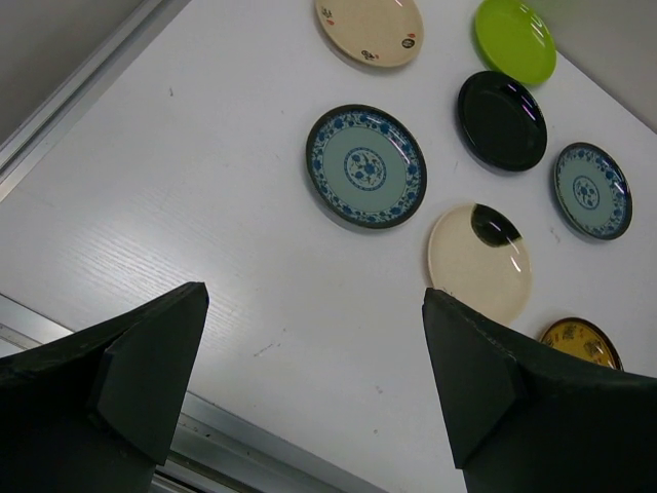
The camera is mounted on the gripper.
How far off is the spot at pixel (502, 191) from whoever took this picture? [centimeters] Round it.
54 cm
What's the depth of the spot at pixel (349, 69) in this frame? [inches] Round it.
20 in
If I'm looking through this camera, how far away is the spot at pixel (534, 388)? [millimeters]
69 mm
